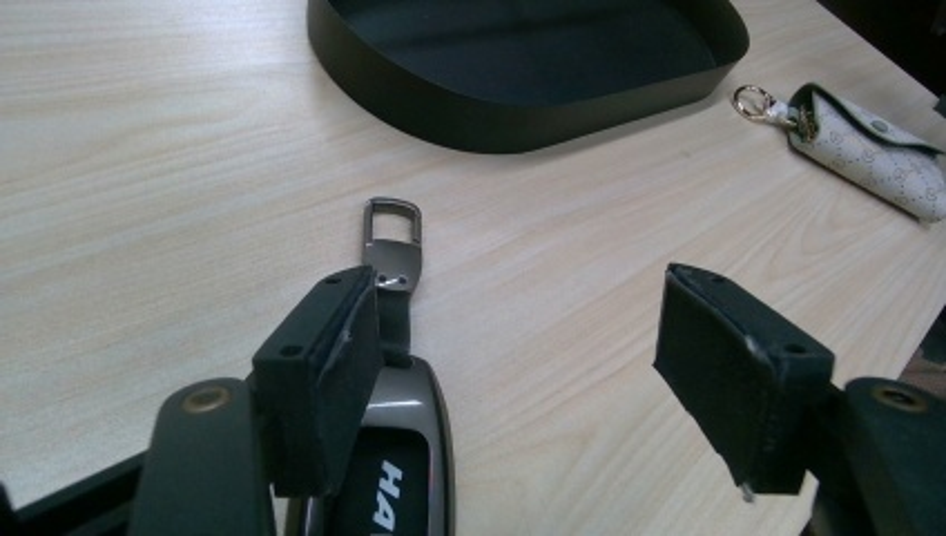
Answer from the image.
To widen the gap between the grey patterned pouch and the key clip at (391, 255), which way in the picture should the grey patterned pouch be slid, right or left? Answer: right
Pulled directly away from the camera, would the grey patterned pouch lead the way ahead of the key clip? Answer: yes
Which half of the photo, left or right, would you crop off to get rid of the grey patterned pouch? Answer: right
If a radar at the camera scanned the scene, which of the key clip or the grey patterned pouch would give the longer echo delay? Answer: the grey patterned pouch
